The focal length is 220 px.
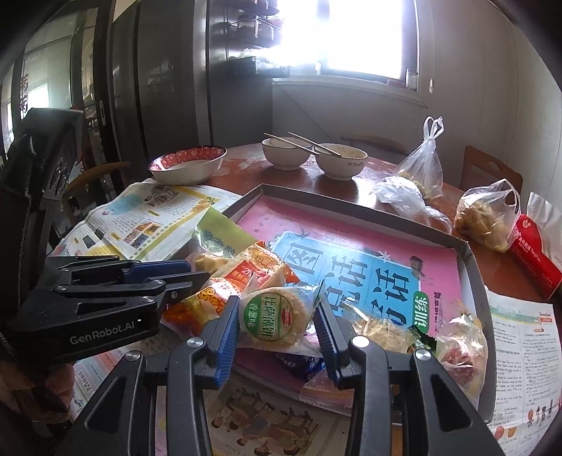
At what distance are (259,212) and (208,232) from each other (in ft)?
0.305

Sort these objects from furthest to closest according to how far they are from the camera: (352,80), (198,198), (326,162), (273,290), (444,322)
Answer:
1. (352,80)
2. (326,162)
3. (198,198)
4. (444,322)
5. (273,290)

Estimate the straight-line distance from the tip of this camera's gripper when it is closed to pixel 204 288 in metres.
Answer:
0.051

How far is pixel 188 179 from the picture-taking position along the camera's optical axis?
369 mm

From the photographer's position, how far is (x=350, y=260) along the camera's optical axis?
0.222m

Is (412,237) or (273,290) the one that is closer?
(273,290)

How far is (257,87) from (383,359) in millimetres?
1267

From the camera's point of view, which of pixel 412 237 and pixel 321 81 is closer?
pixel 412 237

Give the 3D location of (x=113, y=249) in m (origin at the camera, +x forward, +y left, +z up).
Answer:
(0.243, 0.237, -0.006)

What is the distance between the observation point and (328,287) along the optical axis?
0.196 meters

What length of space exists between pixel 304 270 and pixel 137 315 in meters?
0.163

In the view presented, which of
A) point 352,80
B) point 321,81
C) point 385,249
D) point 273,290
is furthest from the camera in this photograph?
point 321,81

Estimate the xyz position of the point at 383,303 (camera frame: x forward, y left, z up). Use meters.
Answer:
(0.179, -0.097, -0.054)

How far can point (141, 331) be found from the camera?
0.257ft

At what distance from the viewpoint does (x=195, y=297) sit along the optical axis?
0.423 ft

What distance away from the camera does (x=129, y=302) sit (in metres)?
0.081

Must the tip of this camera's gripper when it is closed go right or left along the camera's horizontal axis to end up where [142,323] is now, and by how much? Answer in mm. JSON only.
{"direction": "left", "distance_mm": 63}

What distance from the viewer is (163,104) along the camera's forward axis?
72.9 centimetres

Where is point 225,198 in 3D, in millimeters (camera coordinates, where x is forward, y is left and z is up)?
(349, 89, 79)

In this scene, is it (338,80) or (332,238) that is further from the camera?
(338,80)

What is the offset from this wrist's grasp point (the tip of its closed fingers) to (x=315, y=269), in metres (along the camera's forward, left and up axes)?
(0.085, -0.036, 0.012)

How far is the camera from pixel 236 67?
2.266 ft

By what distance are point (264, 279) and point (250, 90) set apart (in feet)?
3.714

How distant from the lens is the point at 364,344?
0.074 metres

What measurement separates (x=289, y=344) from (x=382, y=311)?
11.6cm

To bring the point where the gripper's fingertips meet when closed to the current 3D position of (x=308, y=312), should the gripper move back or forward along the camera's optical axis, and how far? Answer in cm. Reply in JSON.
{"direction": "back", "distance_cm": 2.5}

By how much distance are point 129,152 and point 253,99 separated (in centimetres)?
85.6
